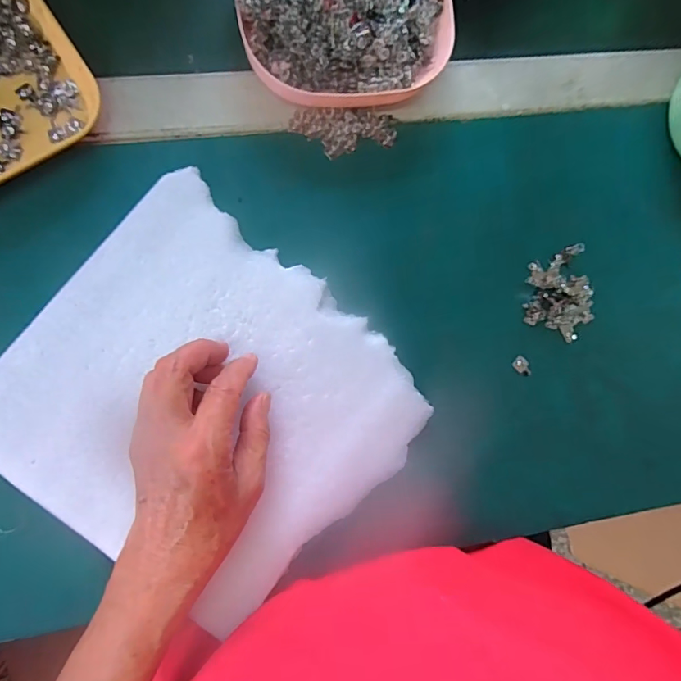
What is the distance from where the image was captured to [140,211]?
27.7cm

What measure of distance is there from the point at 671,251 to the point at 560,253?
8.6 cm

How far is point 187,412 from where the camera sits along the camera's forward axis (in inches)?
9.29

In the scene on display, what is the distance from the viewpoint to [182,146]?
0.983ft

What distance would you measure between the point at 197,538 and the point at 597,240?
0.347 meters

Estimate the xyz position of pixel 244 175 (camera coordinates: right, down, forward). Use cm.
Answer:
(-6.6, -10.7, 31.0)

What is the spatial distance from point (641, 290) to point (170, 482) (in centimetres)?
36.1

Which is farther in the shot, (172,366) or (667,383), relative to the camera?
(667,383)

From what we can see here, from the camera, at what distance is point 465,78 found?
0.354 m

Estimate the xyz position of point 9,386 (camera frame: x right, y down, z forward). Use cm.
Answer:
(-19.8, 2.7, 24.6)

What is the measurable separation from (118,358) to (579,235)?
1.102 ft

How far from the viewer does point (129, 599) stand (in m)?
0.230

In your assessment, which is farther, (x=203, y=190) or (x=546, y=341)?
(x=546, y=341)

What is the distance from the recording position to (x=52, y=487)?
0.824ft

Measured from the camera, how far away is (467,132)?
1.171 ft

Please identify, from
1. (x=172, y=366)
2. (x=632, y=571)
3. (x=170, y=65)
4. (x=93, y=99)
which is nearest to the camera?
(x=172, y=366)

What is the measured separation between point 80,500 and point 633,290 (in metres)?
0.413

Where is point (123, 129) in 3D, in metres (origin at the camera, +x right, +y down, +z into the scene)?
(-0.139, -0.132, 0.286)

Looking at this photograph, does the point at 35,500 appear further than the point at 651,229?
No

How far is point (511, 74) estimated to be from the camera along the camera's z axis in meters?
0.368

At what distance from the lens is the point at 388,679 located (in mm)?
206

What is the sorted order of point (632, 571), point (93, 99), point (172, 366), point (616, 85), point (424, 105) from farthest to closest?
point (632, 571)
point (616, 85)
point (424, 105)
point (93, 99)
point (172, 366)

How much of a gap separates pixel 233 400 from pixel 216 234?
111 mm
